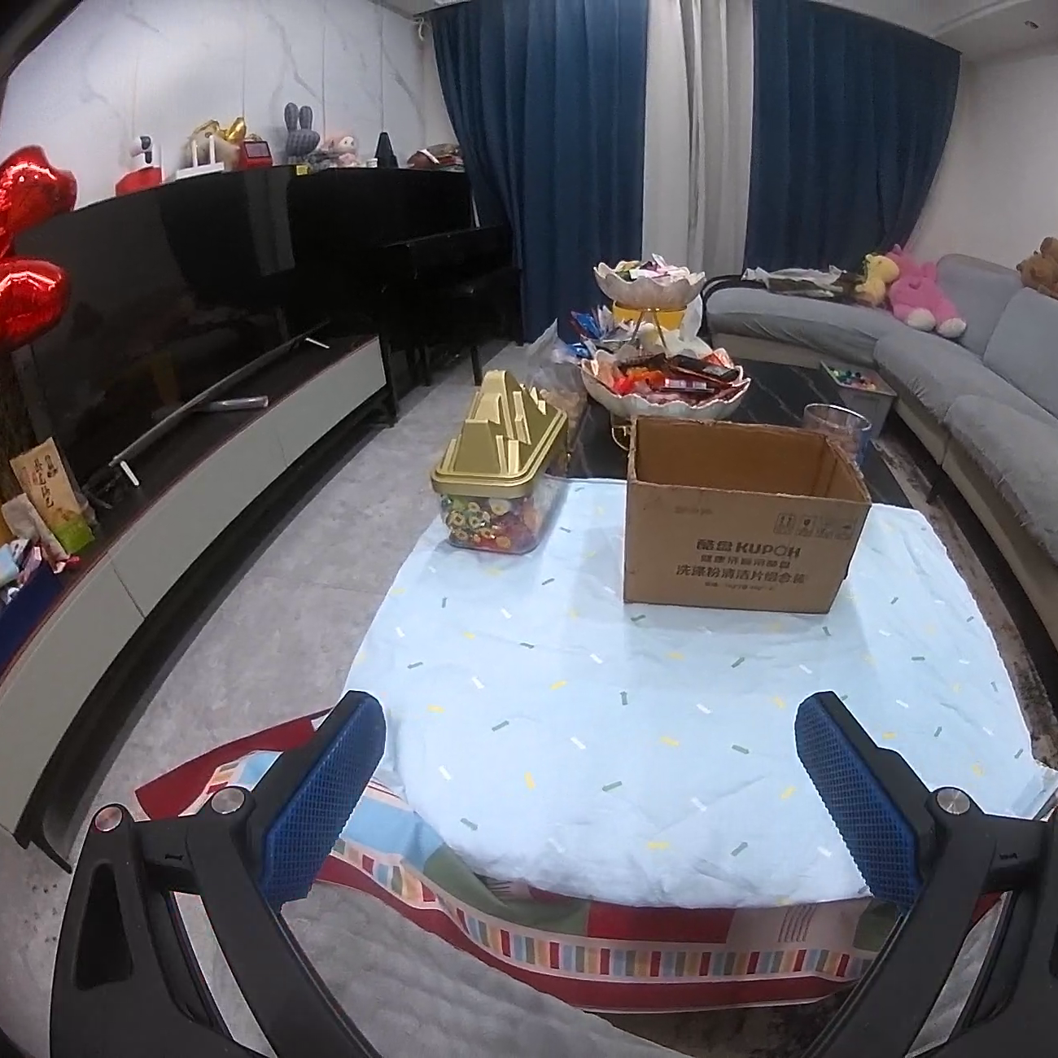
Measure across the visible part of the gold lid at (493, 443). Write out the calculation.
Real size ≈ 10.4 cm
Edges: (462, 426), (542, 470)
Size in pixels = √((542 - 462)² + (470 - 426)²) = 91 px
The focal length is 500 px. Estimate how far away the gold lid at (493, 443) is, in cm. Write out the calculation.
Depth = focal length × real size / size in pixels = 500 × 10.4 / 91 = 57.1 cm
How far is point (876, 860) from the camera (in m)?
0.064
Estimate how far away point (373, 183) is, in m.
1.501
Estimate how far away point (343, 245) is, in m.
1.469
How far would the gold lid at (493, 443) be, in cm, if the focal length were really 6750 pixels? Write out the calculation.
Depth = focal length × real size / size in pixels = 6750 × 10.4 / 91 = 771.4 cm
